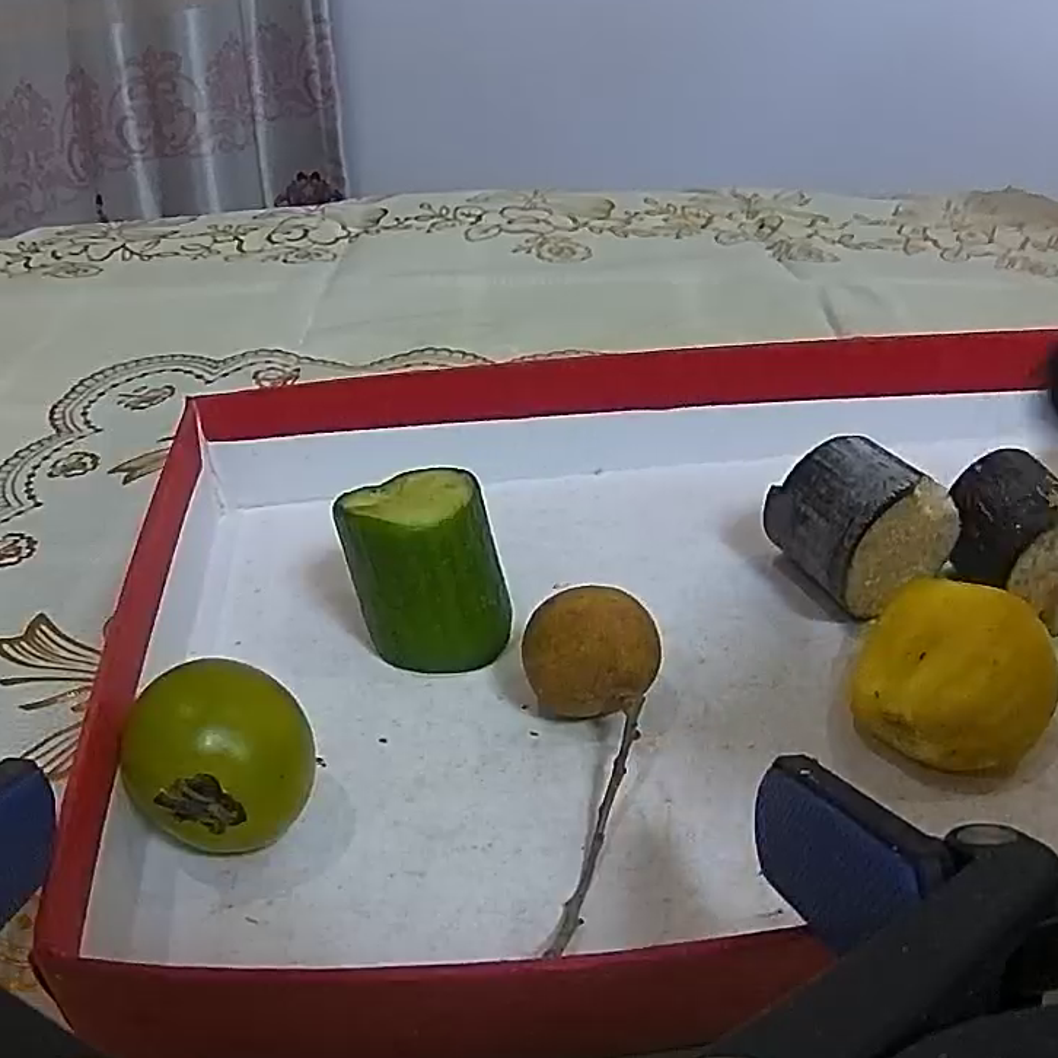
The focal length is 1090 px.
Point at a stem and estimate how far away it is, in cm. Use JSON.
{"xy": [598, 835], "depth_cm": 18.9}
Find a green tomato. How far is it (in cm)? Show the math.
Pixel: (217, 757)
Edge pixels: (134, 700), (300, 811)
Apparent size = sqrt((300 - 134)^2 + (811 - 700)^2) = 200 px
Real size ≈ 3.5 cm
Distance = focal length * real size / apparent size = 1090 * 3.5 / 200 = 19.1 cm
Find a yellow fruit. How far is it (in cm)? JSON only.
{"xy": [953, 676], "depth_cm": 18.8}
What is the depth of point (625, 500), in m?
0.290
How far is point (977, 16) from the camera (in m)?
0.933
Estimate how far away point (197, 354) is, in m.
0.422
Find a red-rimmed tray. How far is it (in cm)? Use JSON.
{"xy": [360, 997], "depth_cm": 13.2}
